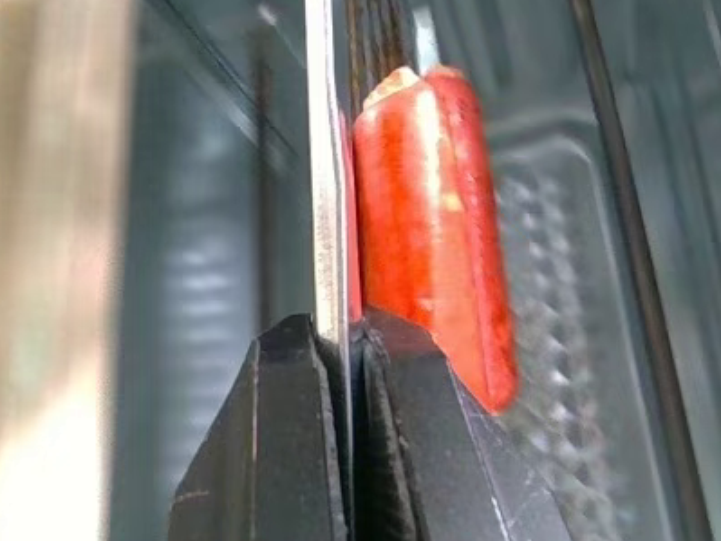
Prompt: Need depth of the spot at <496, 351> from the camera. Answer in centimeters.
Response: 10.7

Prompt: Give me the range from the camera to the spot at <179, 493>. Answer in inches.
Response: 2.6

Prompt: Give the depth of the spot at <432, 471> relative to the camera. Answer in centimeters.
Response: 6.4

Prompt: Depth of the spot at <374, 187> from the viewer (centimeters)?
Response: 11.2

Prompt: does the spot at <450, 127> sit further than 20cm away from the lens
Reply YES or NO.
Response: NO.

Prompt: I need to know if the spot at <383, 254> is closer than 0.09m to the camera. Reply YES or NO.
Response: NO.

